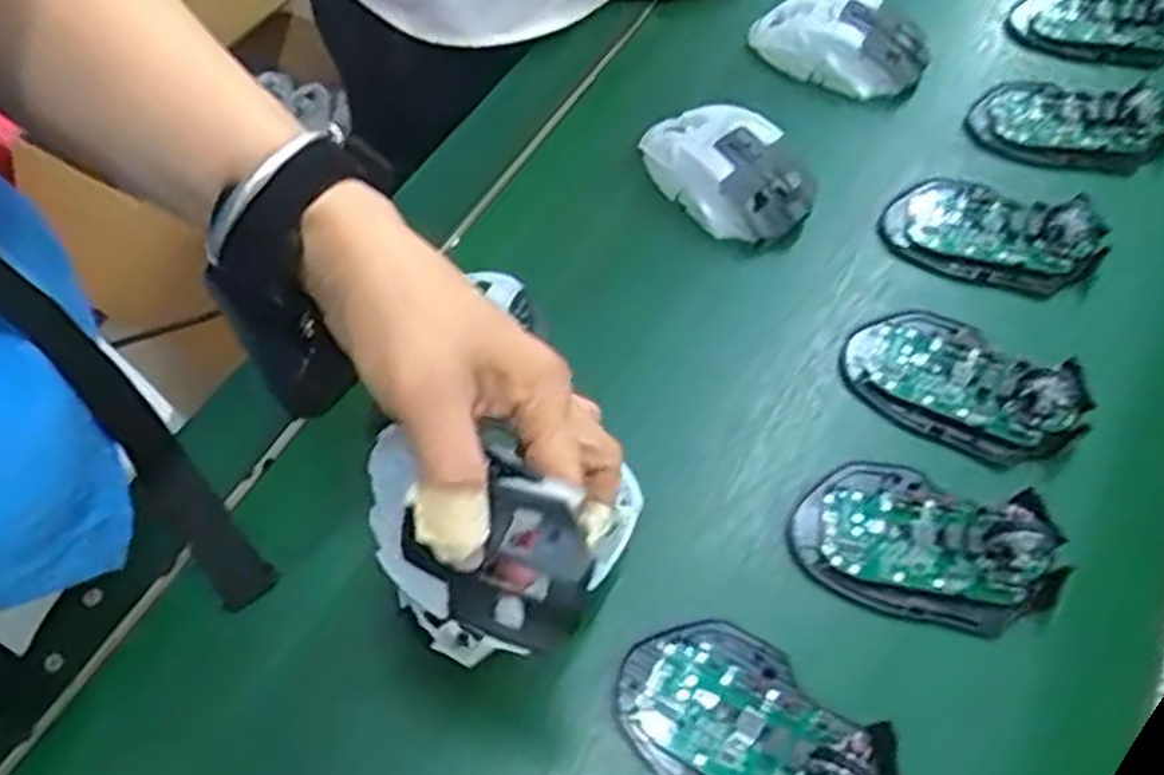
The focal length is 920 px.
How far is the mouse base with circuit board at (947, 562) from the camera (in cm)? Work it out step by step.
Edges: (787, 520), (1072, 571)
True size ≈ 13.2 cm
Size in the image = sqrt((1072 - 787)^2 + (571 - 520)^2) = 290 px
Depth = focal length * true size / size in the image = 920 * 13.2 / 290 = 41.9 cm
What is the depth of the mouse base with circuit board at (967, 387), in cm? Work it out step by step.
Edges: (841, 347), (1088, 429)
True size ≈ 13.2 cm
Size in the image = sqrt((1088 - 841)^2 + (429 - 347)^2) = 260 px
Depth = focal length * true size / size in the image = 920 * 13.2 / 260 = 46.7 cm
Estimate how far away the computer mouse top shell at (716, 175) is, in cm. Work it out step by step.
Edges: (660, 120), (793, 232)
True size ≈ 10.4 cm
Size in the image = sqrt((793 - 660)^2 + (232 - 120)^2) = 174 px
Depth = focal length * true size / size in the image = 920 * 10.4 / 174 = 55.0 cm
